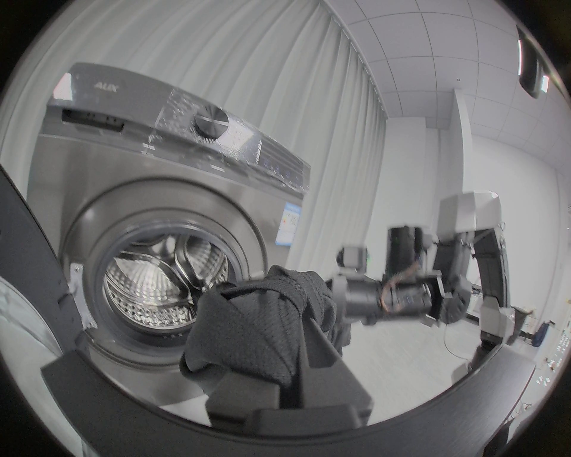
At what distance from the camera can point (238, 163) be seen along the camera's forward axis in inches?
10.71

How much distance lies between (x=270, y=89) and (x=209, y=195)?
819 millimetres

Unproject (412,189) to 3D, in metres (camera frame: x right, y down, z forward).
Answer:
(1.922, -0.589, 1.883)

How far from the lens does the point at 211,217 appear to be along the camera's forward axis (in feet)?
0.913

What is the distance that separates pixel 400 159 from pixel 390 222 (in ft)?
3.508

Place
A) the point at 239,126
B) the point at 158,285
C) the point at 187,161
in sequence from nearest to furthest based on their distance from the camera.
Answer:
the point at 187,161 → the point at 239,126 → the point at 158,285

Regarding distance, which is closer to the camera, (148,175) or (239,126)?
(148,175)

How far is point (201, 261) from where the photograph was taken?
0.570 m

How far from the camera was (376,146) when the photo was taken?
1.905m

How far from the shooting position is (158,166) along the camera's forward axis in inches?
7.27

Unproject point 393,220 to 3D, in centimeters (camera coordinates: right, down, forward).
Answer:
(164.0, -11.7, 204.7)

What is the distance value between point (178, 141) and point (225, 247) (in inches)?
8.52

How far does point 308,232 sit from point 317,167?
0.501 m

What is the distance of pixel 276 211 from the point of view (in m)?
0.379

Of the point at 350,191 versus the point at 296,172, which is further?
the point at 350,191

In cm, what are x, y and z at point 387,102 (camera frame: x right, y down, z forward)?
(169.9, -208.9, 180.2)

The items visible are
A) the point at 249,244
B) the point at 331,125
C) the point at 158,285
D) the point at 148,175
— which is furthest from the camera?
the point at 331,125

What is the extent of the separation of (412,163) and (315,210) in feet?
6.799

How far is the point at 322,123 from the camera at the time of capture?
101.7 cm

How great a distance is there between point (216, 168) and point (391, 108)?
126.96 inches

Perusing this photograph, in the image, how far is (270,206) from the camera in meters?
0.362

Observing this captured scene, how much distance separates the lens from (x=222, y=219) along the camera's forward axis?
295mm
